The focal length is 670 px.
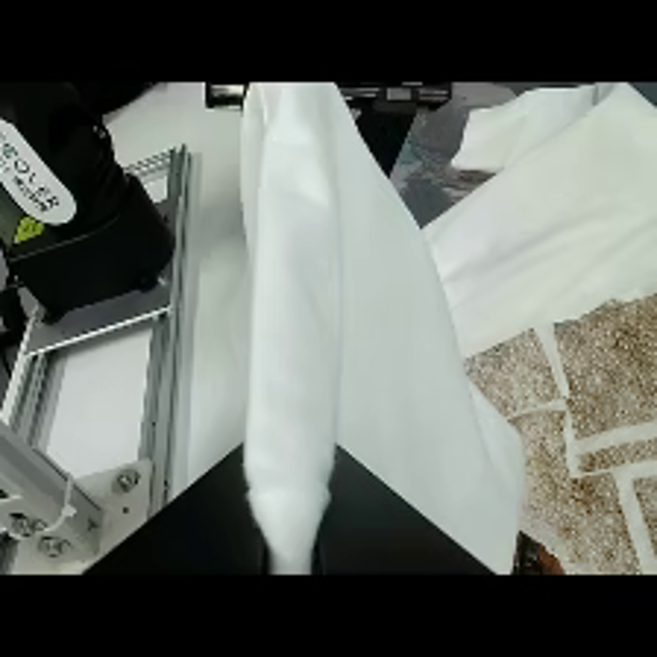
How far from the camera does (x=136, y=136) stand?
0.925 m

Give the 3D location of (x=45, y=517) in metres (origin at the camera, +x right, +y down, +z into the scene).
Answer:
(-0.154, 0.099, 0.432)

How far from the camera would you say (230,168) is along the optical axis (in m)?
0.764

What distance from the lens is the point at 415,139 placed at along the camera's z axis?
2.189 ft

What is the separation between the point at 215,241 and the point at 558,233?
32.6cm

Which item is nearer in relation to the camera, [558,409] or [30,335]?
[558,409]

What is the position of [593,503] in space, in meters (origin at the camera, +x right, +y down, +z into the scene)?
(0.171, 0.078, 0.375)

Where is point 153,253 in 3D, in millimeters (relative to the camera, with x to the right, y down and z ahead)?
(-126, -104, 640)

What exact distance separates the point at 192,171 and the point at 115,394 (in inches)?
13.04

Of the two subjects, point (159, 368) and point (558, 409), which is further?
point (159, 368)

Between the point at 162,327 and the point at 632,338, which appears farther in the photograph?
the point at 162,327

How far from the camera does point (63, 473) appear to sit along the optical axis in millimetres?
451

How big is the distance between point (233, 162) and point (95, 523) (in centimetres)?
45.9

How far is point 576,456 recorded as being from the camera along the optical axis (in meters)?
0.394

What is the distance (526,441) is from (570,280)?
0.128 meters

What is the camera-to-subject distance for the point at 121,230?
60.5 centimetres

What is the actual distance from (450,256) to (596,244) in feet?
0.350

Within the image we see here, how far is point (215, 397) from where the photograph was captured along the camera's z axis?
53.1 centimetres

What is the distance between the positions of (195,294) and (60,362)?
0.144 metres

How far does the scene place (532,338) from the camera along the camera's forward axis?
17.45 inches

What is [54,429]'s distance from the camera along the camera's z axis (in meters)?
0.578
